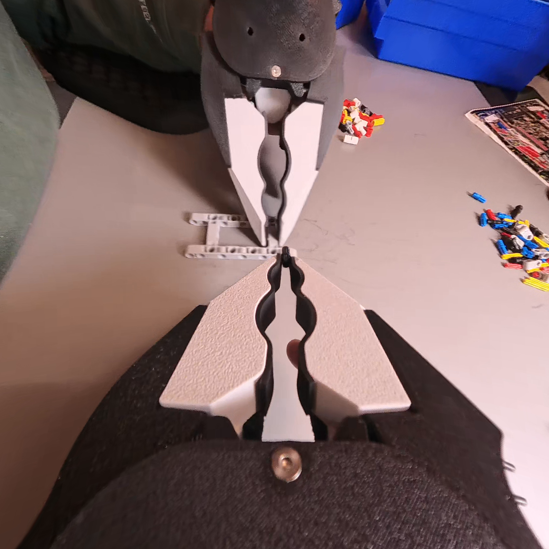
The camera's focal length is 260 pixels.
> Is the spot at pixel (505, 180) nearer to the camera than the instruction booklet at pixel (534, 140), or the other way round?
The spot at pixel (505, 180) is in front.
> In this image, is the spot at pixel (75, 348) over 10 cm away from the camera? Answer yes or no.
Yes
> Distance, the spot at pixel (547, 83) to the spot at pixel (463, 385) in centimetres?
Roughly 66.4 cm.
